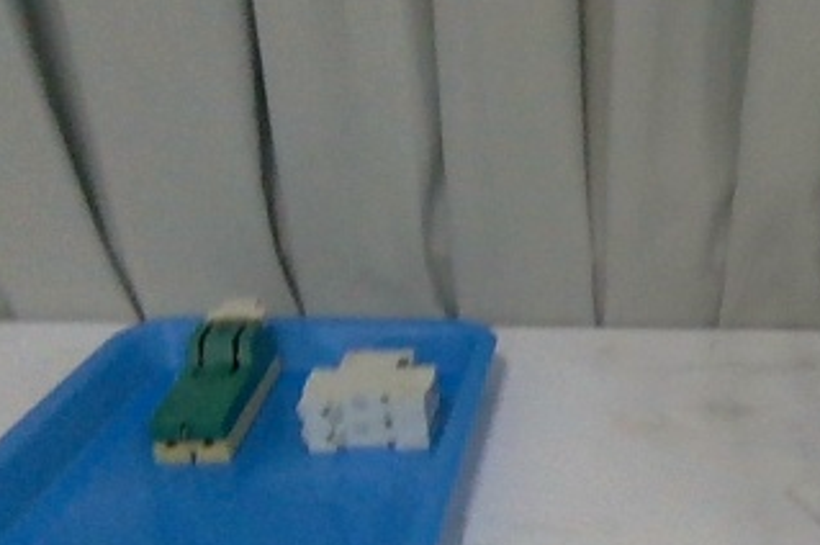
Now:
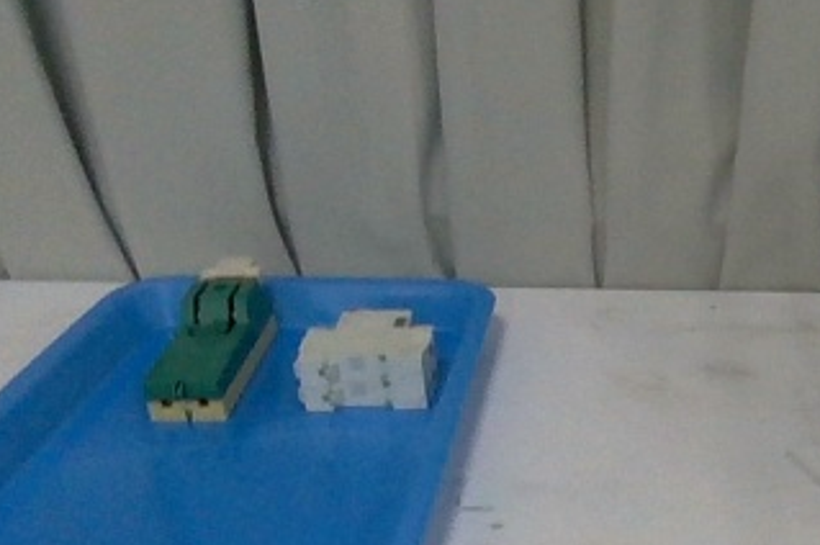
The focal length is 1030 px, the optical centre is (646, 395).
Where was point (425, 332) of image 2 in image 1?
[427, 373]
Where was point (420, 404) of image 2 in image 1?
[422, 445]
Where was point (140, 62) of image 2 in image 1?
[147, 108]
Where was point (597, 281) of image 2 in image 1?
[598, 320]
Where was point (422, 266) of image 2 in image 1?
[425, 306]
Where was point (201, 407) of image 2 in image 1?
[206, 448]
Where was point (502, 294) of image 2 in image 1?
[503, 334]
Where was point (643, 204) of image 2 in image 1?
[643, 244]
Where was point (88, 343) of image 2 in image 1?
[94, 384]
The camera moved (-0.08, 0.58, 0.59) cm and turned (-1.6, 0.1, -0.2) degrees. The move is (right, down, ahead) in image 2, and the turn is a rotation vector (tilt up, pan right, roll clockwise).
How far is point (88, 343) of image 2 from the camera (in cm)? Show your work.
Same point in image 1: (94, 384)
Lens distortion: small
With the camera's turn undone = (94, 384) rotated by (1.6, -0.1, 0.2) degrees = (91, 353)
Parallax in y = 353 - 343 = 10 px
Pixels from centre = 353 - 395 = -42 px
Depth = (focal length * move down - pixels from centre * move ahead) / parallax = (1030 * 0.58 - (-42) * 0.59) / 10 = (597.4 - (-24.78)) / 10 = 622.18 / 10 = 62.2 cm
